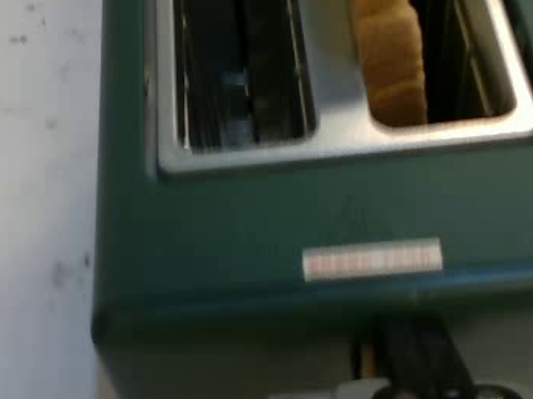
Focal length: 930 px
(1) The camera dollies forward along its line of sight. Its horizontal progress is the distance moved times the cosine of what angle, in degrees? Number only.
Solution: 54
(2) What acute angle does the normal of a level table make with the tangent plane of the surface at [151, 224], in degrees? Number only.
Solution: 86
